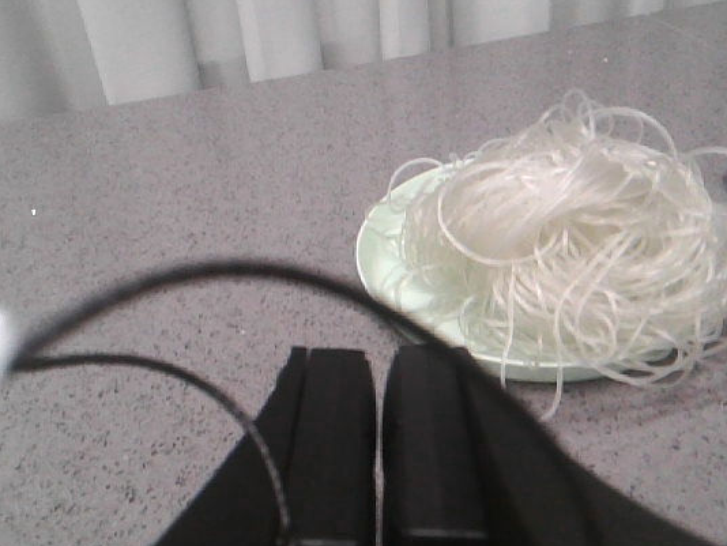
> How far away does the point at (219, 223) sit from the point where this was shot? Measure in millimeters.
429 mm
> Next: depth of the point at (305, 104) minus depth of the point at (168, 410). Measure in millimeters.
263 mm
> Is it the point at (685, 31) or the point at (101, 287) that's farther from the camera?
the point at (685, 31)
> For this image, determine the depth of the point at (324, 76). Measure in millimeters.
618 mm
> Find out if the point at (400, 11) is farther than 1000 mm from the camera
no
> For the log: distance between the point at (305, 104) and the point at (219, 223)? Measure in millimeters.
187 mm
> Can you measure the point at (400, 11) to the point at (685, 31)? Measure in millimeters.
270 mm
